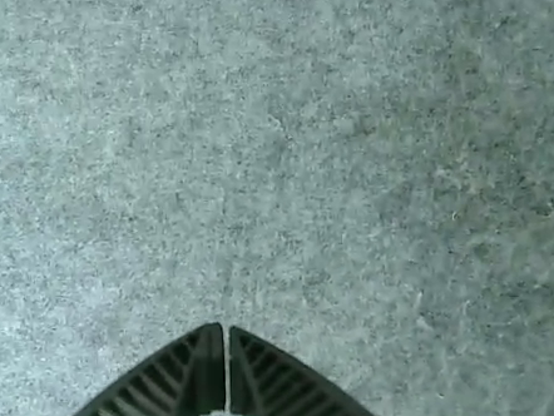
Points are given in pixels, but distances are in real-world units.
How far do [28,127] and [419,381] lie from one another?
0.177 metres

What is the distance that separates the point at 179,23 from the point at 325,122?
0.210 feet

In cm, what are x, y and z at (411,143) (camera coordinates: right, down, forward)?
(4.8, -2.3, 20.9)

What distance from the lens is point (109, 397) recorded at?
4.14 inches

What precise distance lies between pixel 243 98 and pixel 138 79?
4.0cm

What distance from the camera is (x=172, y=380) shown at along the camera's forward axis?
0.368 ft

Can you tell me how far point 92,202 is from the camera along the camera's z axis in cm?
21.5

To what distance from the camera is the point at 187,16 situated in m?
0.210

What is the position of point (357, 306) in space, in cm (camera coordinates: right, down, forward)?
(3.1, 3.7, 21.6)

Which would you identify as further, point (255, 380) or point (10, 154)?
point (10, 154)

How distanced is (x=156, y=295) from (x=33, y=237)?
52mm

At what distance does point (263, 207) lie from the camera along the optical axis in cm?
21.4

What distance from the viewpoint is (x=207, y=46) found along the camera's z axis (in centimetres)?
21.0

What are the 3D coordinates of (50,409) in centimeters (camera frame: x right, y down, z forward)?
(-9.1, 8.1, 22.2)

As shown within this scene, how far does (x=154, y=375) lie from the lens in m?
0.113

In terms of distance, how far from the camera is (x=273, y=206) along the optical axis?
0.214 meters

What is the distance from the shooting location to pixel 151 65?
21.2cm

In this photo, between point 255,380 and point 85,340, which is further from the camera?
point 85,340

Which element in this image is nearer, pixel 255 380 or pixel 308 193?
pixel 255 380

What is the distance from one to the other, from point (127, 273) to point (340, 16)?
123 mm

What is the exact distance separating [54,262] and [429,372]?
0.492 feet
